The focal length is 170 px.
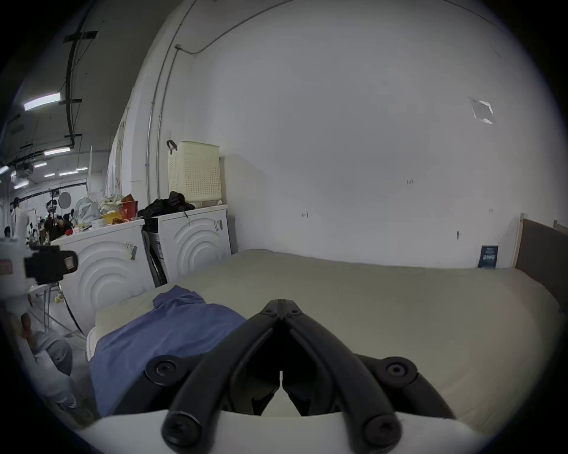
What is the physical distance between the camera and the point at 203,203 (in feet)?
3.847

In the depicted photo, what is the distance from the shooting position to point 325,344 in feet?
0.198

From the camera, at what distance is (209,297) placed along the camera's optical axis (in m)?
0.609

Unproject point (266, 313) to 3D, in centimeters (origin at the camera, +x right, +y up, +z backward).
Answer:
(-1.0, -5.0, -8.9)

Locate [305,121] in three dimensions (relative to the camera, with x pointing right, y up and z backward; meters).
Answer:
(0.138, 0.672, -0.931)

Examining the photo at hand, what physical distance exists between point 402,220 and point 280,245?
2.678 feet

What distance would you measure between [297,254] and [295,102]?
1.048 meters

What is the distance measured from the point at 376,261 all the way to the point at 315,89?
115.6 cm

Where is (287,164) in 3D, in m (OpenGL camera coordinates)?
(0.024, 0.413, -1.053)

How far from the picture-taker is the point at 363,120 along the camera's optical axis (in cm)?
76.6

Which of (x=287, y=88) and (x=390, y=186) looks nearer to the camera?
(x=390, y=186)

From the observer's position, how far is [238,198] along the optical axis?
131.4 centimetres

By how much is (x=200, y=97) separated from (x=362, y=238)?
2.103 metres

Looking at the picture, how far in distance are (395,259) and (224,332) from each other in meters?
0.930

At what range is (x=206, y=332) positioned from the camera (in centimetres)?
41.0

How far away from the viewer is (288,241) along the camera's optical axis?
116.2 cm

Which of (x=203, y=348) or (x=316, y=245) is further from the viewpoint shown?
(x=316, y=245)

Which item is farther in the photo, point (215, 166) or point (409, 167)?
point (215, 166)

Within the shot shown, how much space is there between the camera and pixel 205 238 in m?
1.069

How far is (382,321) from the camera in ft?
1.360

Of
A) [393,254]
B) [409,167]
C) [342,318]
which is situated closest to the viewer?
[342,318]

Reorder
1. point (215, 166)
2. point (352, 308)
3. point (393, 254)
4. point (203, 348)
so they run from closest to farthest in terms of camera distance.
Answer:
point (203, 348) → point (352, 308) → point (393, 254) → point (215, 166)

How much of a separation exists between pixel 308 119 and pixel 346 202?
0.574m
